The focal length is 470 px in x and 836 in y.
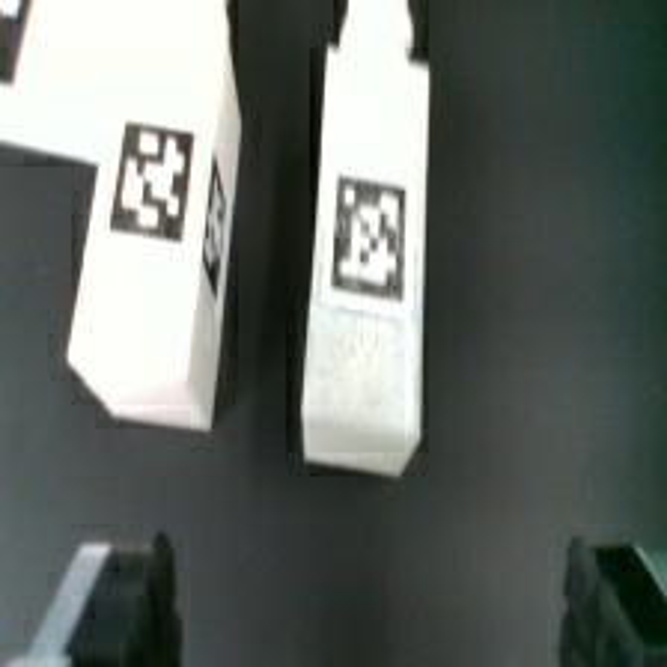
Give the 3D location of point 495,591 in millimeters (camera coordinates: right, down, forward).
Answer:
(47, 44, 141)

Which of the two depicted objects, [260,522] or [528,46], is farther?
[528,46]

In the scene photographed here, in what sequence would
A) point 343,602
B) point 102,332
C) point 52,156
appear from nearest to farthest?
point 102,332 < point 343,602 < point 52,156

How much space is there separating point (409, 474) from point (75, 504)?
99 millimetres

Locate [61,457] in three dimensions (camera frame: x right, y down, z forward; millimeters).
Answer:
(-83, 22, 141)

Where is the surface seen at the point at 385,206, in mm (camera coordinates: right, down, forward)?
(13, -18, 126)

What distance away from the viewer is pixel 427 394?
152mm

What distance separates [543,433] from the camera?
15.2 cm

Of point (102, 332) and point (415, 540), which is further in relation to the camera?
point (415, 540)

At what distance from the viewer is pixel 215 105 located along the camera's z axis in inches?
5.21

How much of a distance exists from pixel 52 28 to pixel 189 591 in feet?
0.404

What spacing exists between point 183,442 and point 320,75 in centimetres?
8.7

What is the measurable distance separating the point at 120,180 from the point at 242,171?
4.5cm

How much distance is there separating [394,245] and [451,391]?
0.043 meters

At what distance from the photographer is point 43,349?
0.482 feet

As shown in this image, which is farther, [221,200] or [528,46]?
[528,46]

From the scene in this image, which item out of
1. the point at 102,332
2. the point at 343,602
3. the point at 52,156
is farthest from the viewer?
the point at 52,156

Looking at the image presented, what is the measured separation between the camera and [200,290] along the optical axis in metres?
0.125

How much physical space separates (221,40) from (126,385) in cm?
6.1

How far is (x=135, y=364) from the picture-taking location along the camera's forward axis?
11.8 centimetres

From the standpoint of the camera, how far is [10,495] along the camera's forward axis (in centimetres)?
13.8

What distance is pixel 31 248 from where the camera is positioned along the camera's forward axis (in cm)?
15.3

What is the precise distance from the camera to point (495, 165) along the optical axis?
0.167 m
